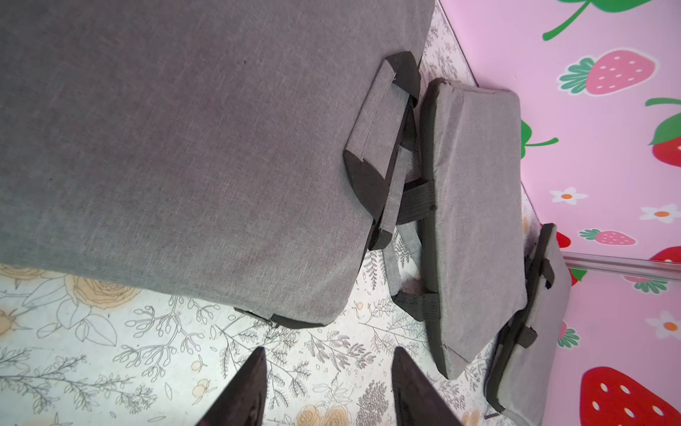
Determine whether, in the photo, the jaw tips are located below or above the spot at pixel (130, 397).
above
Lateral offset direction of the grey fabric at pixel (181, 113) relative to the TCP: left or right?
left
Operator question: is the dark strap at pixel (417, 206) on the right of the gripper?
yes
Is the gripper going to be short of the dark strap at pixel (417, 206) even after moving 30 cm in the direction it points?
no
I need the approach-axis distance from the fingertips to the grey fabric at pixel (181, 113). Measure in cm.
9.9 cm
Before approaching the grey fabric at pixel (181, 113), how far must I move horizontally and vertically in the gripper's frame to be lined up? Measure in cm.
left: 9.5 cm / up: 7.7 cm
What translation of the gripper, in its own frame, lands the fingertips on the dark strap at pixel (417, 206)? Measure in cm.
right: 10.3 cm / down: 2.8 cm / forward: 20.2 cm
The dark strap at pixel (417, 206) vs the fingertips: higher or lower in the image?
higher
